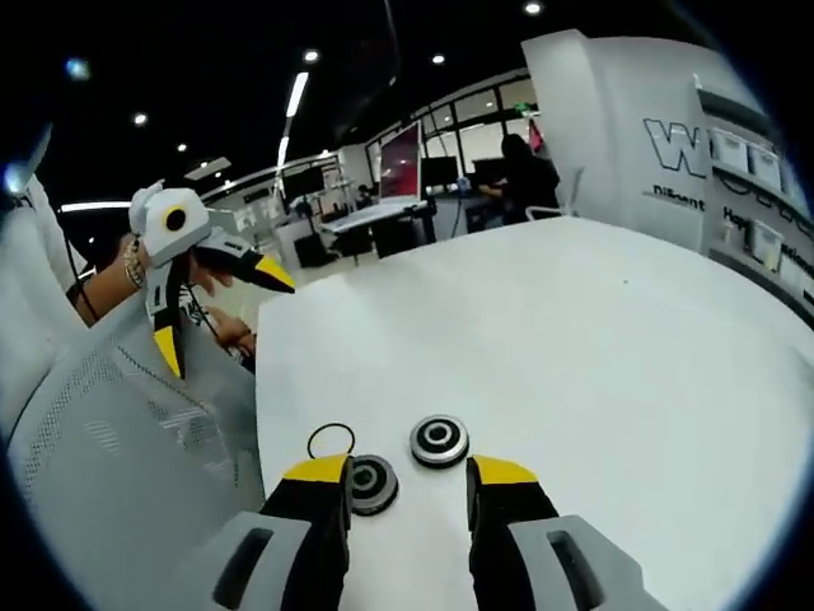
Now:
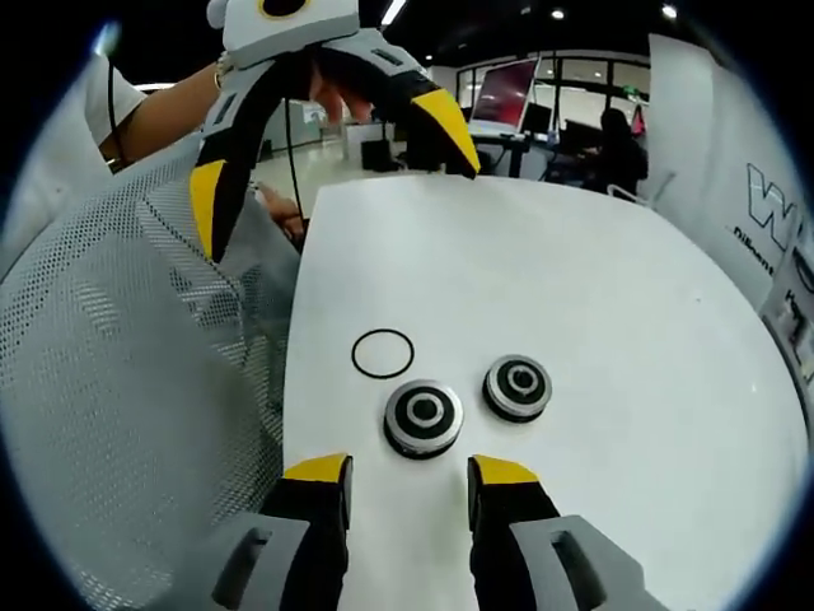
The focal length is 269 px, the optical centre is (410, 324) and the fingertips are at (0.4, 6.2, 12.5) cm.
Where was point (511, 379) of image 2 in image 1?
[428, 436]
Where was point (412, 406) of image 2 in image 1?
[354, 477]
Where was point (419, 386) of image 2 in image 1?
[358, 460]
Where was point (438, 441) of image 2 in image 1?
[378, 497]
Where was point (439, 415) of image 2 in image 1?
[374, 480]
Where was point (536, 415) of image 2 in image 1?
[461, 456]
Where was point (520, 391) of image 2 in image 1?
[437, 443]
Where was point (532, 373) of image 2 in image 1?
[447, 426]
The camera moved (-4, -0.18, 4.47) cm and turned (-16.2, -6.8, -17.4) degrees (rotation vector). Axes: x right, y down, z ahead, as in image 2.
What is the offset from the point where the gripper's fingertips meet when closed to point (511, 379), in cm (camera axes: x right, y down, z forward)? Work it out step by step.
In image 1: (428, 436)
Lens distortion: too large to triangulate
Estimated depth ≈ 14.4 cm
Right of the camera ≈ 5.8 cm
Down from the camera ≈ 3.2 cm
From the fingertips = (right, down, depth) - fingertips = (5.8, 3.2, 14.4) - (0.4, 6.2, 12.5) = (5.4, -3.0, 1.9) cm
Between the fingers? no
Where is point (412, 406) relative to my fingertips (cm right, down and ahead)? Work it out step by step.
In image 1: (354, 477)
Lens distortion: too large to triangulate
Estimated depth ≈ 13.5 cm
Right of the camera = (x - centre x) · depth / focal length = (412 - 410) · 13.5 / 269 = 0.1 cm
Down from the camera = (y - centre y) · depth / focal length = (406 - 324) · 13.5 / 269 = 4.1 cm
From the fingertips = (right, down, depth) - fingertips = (0.1, 4.1, 13.5) - (0.4, 6.2, 12.5) = (-0.3, -2.1, 1.0) cm
Between the fingers? no
